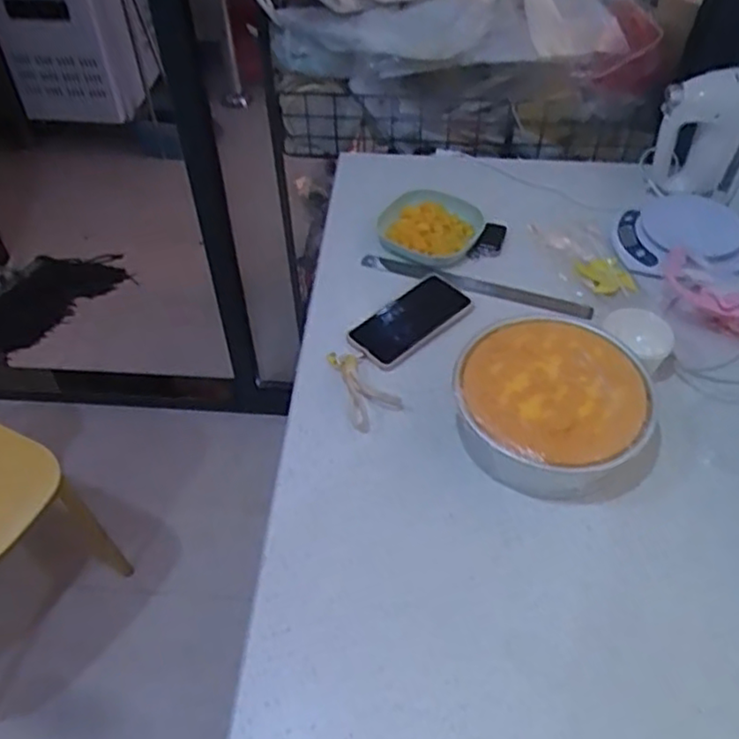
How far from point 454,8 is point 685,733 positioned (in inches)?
35.69

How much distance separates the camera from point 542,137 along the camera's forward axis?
1158 millimetres

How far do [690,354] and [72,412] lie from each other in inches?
64.11

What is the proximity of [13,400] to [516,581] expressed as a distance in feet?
5.362

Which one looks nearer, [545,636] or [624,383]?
[545,636]

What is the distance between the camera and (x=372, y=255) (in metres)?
0.961

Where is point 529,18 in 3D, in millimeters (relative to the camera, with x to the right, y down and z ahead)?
(236, -516, 1006)

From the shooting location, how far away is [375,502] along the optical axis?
74.9 centimetres

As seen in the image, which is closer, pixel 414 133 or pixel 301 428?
pixel 301 428

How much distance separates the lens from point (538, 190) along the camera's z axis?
1017 millimetres

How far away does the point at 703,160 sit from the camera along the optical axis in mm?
956

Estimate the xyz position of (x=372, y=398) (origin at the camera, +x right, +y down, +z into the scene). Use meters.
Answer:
(0.004, 0.034, 0.822)

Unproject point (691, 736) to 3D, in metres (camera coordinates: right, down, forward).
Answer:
(0.276, 0.315, 0.591)

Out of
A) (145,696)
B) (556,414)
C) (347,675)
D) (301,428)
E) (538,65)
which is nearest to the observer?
(347,675)

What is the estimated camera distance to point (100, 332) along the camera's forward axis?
209.2cm

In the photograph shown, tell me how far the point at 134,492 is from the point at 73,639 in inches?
14.47

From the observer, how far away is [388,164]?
3.542 feet

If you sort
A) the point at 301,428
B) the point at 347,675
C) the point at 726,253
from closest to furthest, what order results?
1. the point at 347,675
2. the point at 301,428
3. the point at 726,253

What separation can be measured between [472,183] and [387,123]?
265mm

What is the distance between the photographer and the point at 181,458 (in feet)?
5.839

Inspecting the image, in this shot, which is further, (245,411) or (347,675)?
(245,411)

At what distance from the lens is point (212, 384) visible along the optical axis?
1.970 meters

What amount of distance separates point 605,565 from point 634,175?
62.8cm
